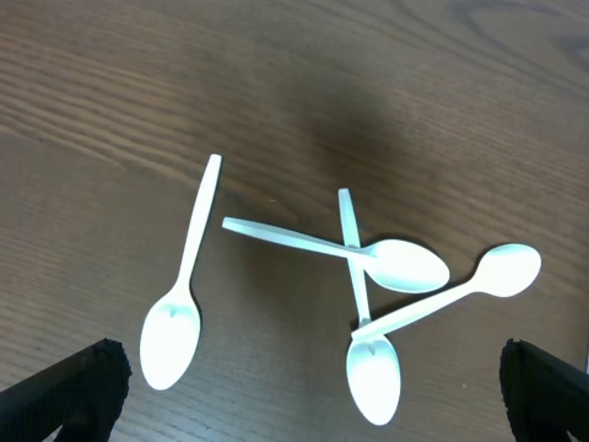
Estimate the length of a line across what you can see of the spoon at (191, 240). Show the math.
True size ≈ 17.0 cm
Edge pixels: (157, 389), (211, 156)
Size in the image = sqrt((211 - 157)^2 + (389 - 156)^2) = 239 px
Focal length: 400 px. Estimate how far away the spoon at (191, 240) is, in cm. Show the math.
Depth = focal length * true size / size in the image = 400 * 17.0 / 239 = 28.5 cm
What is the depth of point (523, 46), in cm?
37.8
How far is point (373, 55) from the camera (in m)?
0.35
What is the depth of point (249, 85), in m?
0.33
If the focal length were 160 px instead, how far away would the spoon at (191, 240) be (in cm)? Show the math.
Depth = focal length * true size / size in the image = 160 * 17.0 / 239 = 11.4 cm
